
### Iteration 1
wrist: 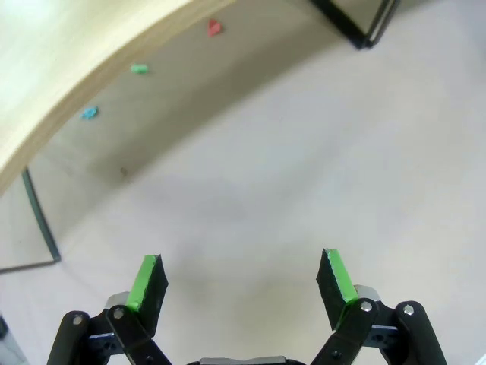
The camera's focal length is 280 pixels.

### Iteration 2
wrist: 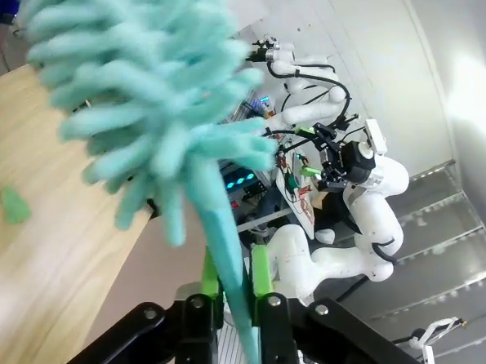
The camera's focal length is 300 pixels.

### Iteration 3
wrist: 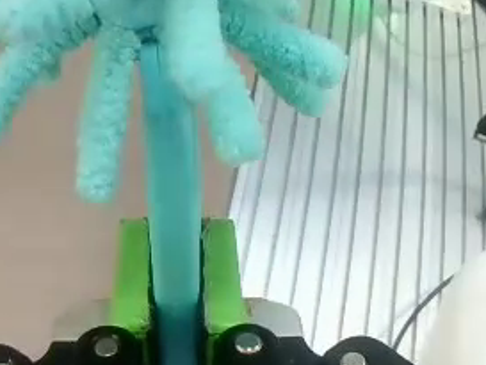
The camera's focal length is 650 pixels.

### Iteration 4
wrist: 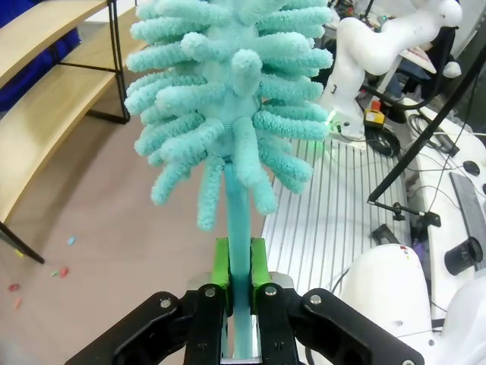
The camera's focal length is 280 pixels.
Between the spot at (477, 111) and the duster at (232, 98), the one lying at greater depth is the spot at (477, 111).
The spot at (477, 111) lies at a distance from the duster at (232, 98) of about 139 in.
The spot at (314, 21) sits 3 in from the camera.
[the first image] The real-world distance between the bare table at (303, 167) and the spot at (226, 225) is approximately 3 in.
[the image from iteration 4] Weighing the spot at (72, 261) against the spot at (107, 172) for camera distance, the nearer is the spot at (72, 261).
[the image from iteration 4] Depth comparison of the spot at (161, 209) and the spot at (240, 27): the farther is the spot at (161, 209).
